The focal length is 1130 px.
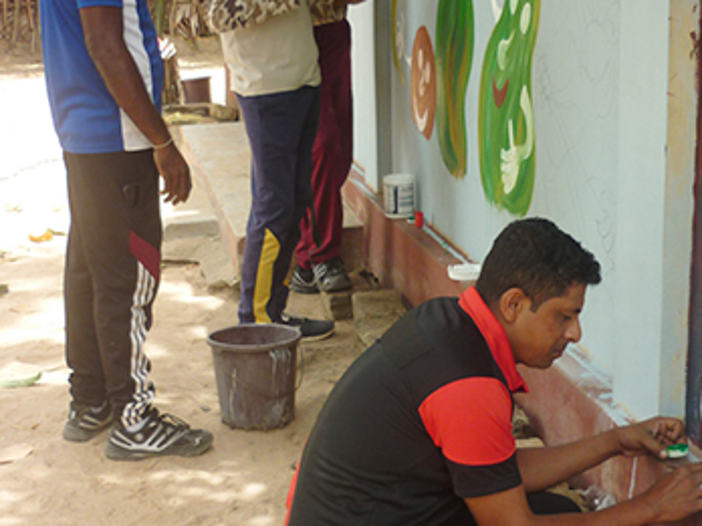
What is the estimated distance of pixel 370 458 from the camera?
2505 millimetres

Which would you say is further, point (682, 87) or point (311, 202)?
point (311, 202)

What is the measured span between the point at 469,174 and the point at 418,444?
236 cm

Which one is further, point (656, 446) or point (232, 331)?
point (232, 331)

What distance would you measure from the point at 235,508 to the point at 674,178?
1.77m

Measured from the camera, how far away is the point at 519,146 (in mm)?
4109

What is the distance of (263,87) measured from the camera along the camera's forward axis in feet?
14.9

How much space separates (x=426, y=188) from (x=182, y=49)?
38.8 feet

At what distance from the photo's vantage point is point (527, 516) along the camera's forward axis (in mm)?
2465

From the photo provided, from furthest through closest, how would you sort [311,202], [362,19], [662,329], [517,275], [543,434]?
[362,19] → [311,202] → [543,434] → [662,329] → [517,275]

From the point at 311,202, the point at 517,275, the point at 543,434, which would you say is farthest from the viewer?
the point at 311,202

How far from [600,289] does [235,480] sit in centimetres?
139

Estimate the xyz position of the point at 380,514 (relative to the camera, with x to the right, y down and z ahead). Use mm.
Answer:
(67, 568, 2559)

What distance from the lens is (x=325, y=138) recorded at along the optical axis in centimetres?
541

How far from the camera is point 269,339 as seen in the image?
4330mm

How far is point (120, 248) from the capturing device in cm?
393

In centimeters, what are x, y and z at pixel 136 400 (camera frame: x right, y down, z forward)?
(-74, 48, 403)

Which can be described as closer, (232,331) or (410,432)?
(410,432)

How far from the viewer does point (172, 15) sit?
1636 cm

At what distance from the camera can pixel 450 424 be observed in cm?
241

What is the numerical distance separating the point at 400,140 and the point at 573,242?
344 cm

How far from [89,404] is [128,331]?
0.38 m

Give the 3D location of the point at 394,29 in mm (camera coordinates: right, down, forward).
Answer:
(221, -1181, 5716)
